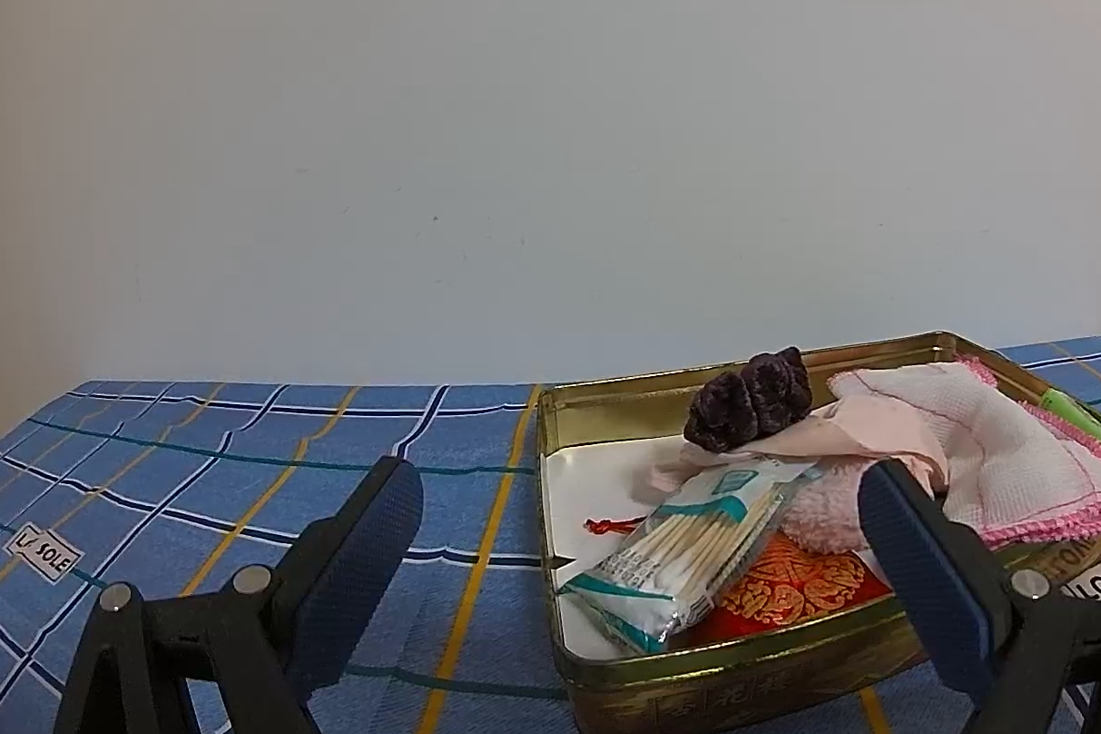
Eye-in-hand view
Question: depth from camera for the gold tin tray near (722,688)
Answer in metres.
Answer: 0.132 metres

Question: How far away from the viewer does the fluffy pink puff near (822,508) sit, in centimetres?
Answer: 19.4 centimetres

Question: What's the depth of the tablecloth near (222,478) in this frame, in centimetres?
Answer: 28.9 centimetres

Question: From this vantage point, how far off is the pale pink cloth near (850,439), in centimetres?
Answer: 20.0 centimetres

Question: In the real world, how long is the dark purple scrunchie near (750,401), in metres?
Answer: 0.054 metres

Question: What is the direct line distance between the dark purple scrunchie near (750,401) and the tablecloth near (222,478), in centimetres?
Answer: 34.1 centimetres

